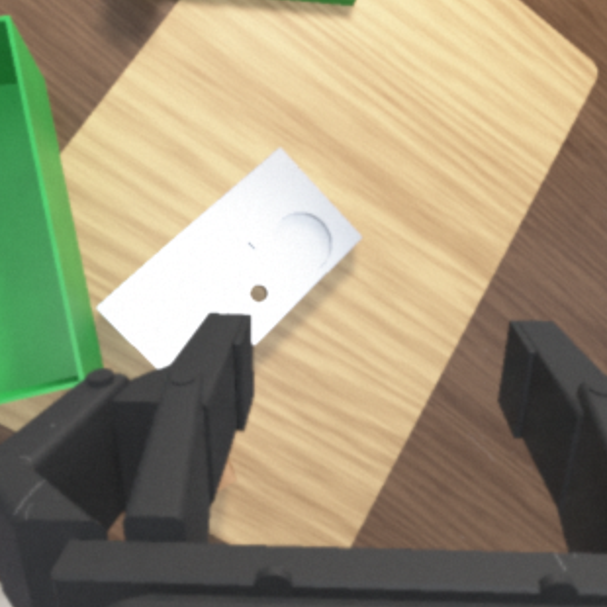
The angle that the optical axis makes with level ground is 78°.
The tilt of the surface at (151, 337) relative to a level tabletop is 0°.
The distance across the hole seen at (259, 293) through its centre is 0.5 inches.
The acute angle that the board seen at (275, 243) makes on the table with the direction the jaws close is 46°.
